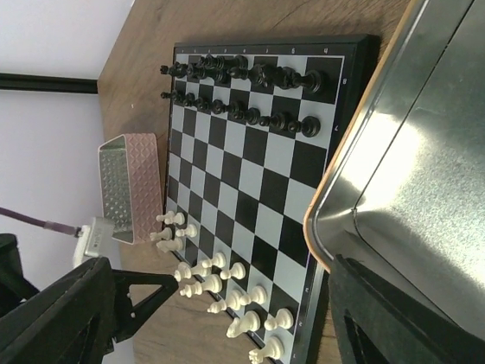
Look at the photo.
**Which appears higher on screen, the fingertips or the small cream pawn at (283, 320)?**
The fingertips

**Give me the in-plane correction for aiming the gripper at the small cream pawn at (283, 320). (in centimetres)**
right 5.3, down 16.8

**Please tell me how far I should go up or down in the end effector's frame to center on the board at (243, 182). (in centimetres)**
down 8.8

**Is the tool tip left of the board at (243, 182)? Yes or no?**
Yes

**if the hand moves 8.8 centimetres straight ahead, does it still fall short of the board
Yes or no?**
Yes

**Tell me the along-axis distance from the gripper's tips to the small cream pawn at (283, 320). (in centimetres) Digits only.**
12.2

